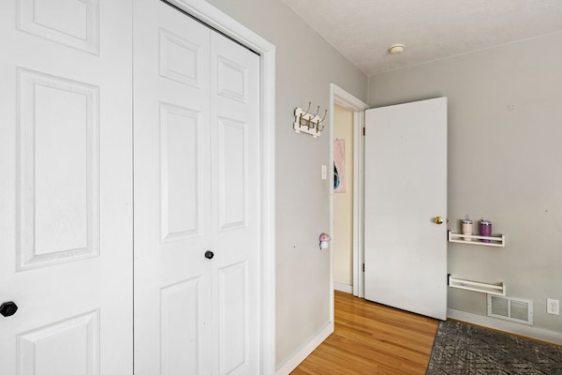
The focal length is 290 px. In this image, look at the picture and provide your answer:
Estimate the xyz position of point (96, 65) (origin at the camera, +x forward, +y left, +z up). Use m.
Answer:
(1.00, 0.64, 0.42)

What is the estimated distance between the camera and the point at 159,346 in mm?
1212

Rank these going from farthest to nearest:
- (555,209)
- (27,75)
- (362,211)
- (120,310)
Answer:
(362,211)
(555,209)
(120,310)
(27,75)

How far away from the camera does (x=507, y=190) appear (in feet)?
7.97

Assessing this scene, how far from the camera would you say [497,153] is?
8.09 ft

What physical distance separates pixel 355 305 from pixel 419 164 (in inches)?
61.4

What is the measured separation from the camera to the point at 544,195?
228 centimetres

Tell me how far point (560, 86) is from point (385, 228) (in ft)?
5.88

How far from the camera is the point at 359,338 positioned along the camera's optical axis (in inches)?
92.0

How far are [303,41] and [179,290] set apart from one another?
5.82ft

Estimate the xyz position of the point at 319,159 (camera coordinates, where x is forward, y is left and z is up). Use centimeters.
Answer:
(225, -31, 22)

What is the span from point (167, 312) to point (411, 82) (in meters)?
2.90

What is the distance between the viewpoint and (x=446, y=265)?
2597 mm

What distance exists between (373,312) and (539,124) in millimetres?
2161

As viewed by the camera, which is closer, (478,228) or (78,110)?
(78,110)

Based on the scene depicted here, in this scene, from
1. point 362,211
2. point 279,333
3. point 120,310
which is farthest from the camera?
point 362,211

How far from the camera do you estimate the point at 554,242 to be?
2.25 metres

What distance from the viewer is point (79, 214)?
0.98 m

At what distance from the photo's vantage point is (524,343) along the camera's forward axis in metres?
2.23

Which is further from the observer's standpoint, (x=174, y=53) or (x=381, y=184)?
(x=381, y=184)

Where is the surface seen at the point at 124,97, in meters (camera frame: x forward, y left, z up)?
(1.08, 0.58, 0.34)

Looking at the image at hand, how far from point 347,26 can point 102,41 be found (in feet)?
5.64
